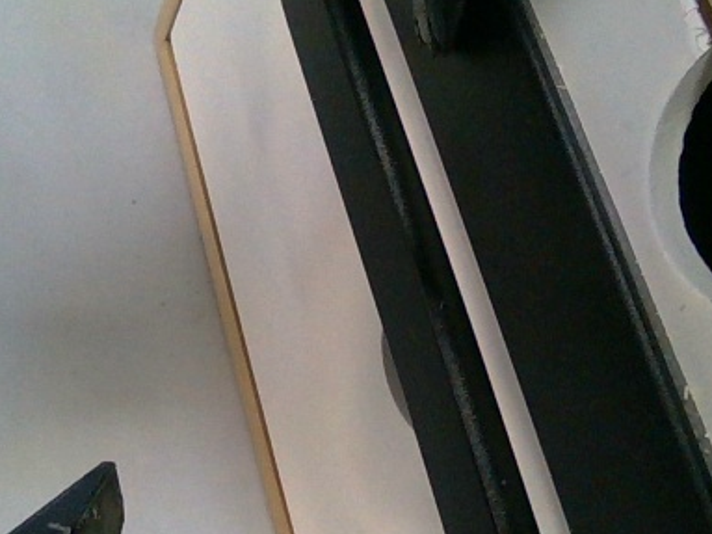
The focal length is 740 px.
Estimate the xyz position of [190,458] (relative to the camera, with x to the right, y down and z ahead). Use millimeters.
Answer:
(-56, 65, 248)

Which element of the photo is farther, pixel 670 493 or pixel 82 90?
pixel 82 90

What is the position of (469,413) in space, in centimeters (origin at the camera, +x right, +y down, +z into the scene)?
(1.5, 2.0, 9.8)

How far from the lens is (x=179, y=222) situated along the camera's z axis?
0.936ft

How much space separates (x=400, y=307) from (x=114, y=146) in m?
0.21

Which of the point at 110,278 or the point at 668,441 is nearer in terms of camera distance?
the point at 668,441

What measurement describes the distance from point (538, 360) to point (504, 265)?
0.057 feet

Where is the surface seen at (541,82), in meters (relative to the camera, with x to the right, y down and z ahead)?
(0.030, -0.030, 0.123)

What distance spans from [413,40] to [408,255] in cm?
5.6

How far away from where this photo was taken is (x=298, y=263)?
217mm

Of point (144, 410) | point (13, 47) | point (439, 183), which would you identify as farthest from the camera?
point (13, 47)

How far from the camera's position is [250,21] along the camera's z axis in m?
0.23

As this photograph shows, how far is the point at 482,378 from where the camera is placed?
0.333 feet

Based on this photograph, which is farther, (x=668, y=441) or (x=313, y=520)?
(x=313, y=520)

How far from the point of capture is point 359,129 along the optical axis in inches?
4.54

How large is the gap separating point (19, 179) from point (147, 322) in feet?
0.22

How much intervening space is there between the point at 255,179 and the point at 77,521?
0.16 m

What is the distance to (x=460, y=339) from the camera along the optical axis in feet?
0.34

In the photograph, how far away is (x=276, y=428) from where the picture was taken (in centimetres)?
24.4

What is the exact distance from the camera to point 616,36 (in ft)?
0.38

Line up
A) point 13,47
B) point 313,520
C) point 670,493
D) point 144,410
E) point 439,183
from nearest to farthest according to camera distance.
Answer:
1. point 670,493
2. point 439,183
3. point 313,520
4. point 144,410
5. point 13,47

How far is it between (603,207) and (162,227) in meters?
0.20

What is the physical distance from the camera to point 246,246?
251 millimetres
